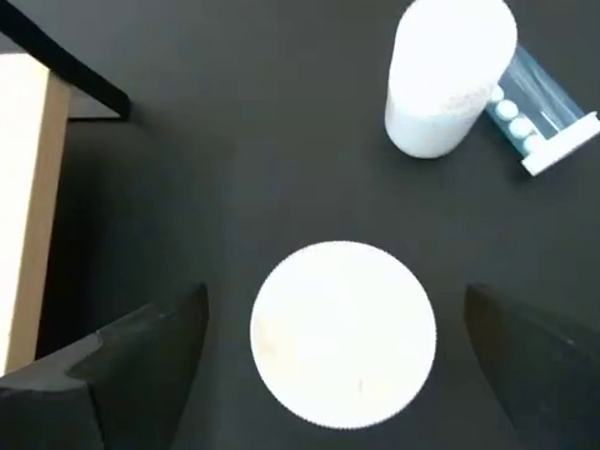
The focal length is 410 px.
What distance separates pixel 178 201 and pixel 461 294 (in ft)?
0.421

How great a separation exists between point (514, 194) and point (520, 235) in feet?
0.055

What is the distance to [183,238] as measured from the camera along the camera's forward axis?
0.183 meters

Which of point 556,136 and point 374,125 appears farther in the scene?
point 374,125

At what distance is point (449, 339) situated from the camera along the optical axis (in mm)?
158

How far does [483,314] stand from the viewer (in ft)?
0.317

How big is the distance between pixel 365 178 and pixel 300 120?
0.039 metres

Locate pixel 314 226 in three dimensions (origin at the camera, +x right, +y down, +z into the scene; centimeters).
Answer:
(0.6, 0.1, 17.3)

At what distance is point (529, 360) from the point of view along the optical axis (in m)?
0.080

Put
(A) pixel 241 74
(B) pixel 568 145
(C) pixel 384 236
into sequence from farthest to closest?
(A) pixel 241 74 → (C) pixel 384 236 → (B) pixel 568 145

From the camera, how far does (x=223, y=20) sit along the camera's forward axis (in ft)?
0.635

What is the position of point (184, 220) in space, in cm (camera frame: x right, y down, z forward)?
(-5.2, -0.2, 18.4)

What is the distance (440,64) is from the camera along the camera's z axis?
11.2 cm

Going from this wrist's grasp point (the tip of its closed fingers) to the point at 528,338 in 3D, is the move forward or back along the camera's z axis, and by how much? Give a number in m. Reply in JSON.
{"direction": "back", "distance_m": 0.029}

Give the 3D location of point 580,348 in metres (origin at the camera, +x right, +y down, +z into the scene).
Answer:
(0.048, 0.021, 0.068)

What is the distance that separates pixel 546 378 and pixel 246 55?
17.2cm

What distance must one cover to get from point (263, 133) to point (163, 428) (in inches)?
5.18

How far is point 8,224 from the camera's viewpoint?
14.4cm

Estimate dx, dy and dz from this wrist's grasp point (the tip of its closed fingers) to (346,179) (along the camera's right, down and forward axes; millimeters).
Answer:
(10, -39, 64)

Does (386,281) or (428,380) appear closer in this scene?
(386,281)

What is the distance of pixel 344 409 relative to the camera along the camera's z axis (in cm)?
10.0

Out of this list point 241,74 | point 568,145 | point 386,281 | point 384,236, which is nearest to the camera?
point 386,281

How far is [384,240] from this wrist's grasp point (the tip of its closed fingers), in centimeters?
6.5

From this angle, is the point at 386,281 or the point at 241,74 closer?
the point at 386,281

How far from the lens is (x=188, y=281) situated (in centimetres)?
18.0

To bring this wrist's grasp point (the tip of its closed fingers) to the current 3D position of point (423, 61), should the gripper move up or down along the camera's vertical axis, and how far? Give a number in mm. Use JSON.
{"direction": "up", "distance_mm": 66}
